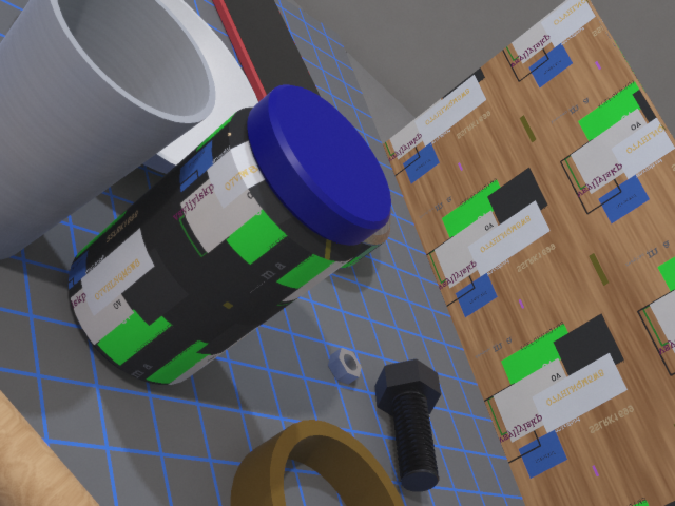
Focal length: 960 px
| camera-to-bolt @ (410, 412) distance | 19.9 in. |
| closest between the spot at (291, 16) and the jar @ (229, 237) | The jar @ (229, 237). |
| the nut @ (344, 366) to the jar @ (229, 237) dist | 7.1 in. |
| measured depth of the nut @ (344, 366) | 19.9 in. |
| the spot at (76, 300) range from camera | 15.0 in. |
